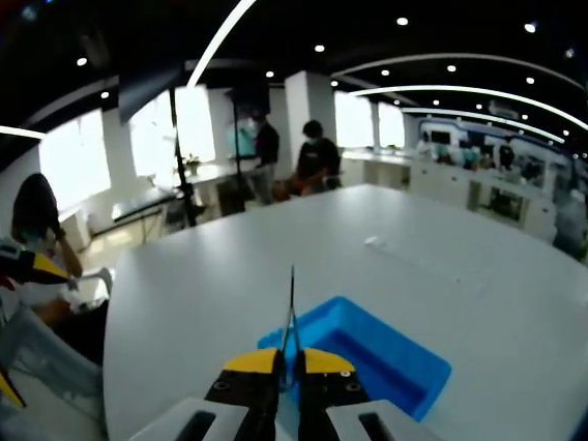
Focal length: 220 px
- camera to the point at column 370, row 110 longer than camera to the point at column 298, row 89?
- Yes.
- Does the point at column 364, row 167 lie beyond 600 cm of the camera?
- No.
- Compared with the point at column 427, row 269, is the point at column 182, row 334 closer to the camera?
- Yes.
